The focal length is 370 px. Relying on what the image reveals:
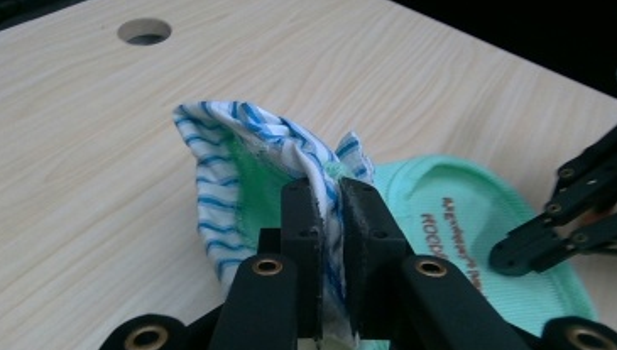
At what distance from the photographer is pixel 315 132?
29.2 cm

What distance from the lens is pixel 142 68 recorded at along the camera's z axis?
31.3 centimetres

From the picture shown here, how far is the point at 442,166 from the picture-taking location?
10.71 inches

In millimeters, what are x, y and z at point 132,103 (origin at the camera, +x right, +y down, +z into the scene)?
(-139, -56, 285)

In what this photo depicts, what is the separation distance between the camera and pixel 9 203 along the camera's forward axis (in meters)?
0.22

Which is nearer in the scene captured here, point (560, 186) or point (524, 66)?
point (560, 186)

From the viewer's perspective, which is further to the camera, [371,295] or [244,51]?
[244,51]

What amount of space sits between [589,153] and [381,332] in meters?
0.20

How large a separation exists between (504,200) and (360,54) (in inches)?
7.63

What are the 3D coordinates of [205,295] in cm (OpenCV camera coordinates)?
(-5.7, 6.7, 20.0)

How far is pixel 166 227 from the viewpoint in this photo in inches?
8.73

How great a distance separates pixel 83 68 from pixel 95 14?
88 mm

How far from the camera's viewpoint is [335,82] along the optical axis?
13.32 inches

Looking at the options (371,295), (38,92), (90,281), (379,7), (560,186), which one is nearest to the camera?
(371,295)

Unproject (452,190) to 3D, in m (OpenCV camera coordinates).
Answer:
(0.106, 0.011, 0.274)

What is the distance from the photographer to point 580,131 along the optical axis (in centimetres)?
34.0

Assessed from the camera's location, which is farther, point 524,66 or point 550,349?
point 524,66

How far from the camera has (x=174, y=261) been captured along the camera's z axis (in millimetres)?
209

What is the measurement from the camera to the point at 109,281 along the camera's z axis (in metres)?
0.20

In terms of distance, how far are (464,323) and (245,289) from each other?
0.04m

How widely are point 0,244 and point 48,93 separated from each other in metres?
0.13

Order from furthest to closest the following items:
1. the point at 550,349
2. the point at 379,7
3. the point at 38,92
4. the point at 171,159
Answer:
the point at 379,7, the point at 38,92, the point at 171,159, the point at 550,349

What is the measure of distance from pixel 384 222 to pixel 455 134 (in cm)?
26.0
